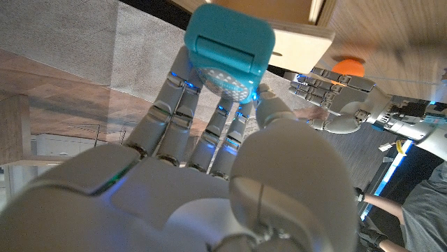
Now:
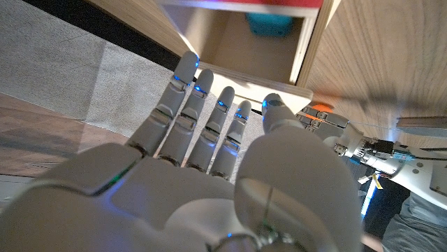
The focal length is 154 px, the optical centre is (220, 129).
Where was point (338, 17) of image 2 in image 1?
out of view
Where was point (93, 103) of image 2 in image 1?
[115, 68]
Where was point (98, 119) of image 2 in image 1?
[121, 84]
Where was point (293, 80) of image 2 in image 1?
[313, 19]
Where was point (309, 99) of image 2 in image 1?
[329, 40]
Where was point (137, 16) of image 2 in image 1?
out of view
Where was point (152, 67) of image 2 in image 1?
[166, 28]
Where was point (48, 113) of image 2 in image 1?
[78, 79]
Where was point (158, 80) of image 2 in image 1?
[173, 42]
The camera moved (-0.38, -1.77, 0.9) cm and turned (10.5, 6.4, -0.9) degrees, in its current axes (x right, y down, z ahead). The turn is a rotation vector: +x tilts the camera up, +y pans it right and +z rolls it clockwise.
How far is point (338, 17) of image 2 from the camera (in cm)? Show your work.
Same point in image 1: out of view, so can't triangulate
Estimated depth ≈ 18.5 cm
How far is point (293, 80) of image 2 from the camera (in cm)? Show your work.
Same point in image 1: (313, 19)
Lens distortion: small, but non-square pixels can throw off triangulation
Estimated depth ≈ 15.1 cm
